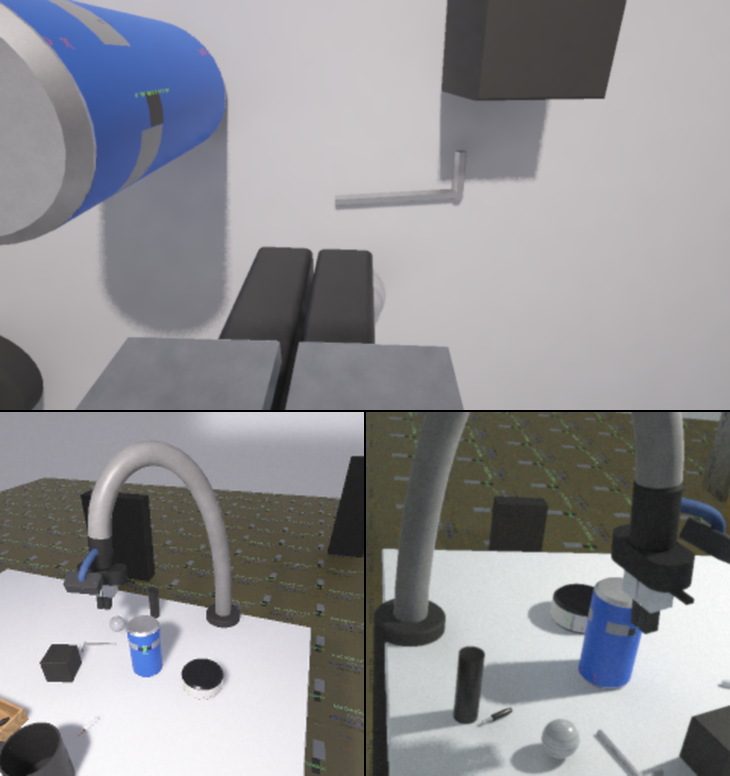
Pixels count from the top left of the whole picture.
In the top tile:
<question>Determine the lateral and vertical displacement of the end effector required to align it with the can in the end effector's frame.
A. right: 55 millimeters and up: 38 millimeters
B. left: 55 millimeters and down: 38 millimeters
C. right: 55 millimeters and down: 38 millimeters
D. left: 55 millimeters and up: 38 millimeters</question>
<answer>D.</answer>
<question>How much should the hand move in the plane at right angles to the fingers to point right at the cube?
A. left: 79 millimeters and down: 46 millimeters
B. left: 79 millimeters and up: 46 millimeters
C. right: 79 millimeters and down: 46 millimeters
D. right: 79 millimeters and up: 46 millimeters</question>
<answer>D.</answer>
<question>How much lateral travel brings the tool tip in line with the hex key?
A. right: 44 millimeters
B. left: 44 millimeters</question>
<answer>A.</answer>
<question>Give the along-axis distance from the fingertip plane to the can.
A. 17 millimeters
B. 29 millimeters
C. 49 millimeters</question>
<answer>A.</answer>
